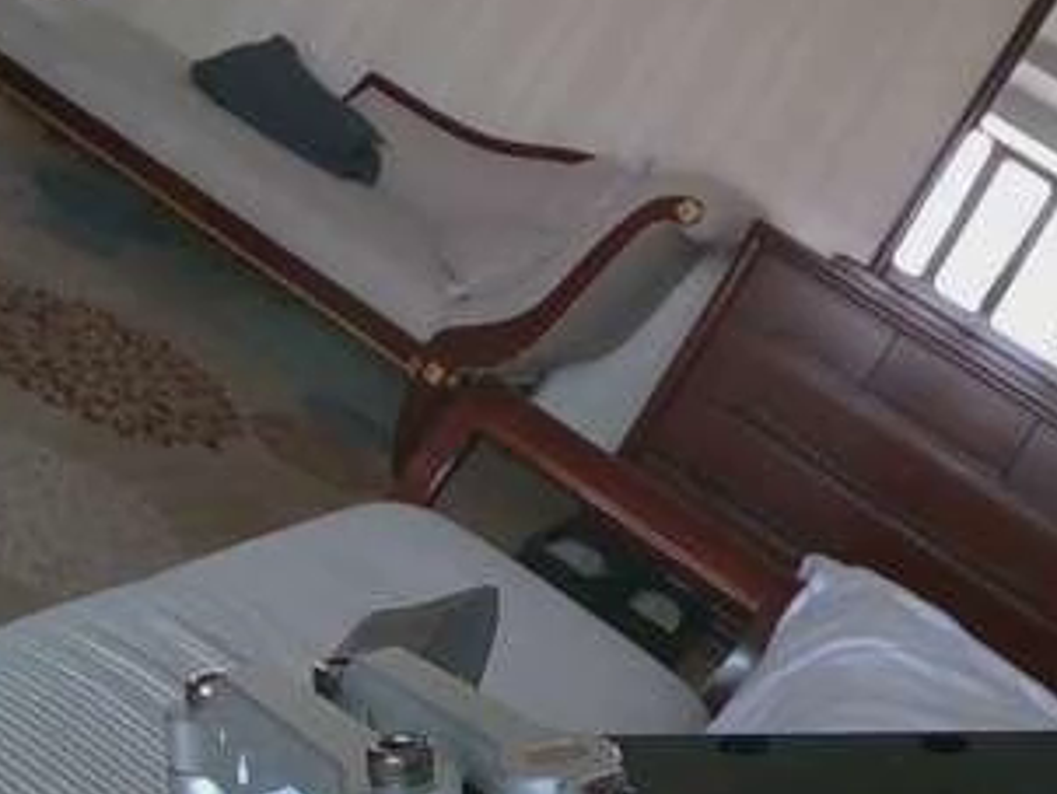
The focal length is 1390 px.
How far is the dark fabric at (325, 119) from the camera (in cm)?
331.3
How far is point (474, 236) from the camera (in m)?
3.244
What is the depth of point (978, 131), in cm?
338.5
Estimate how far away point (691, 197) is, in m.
2.797
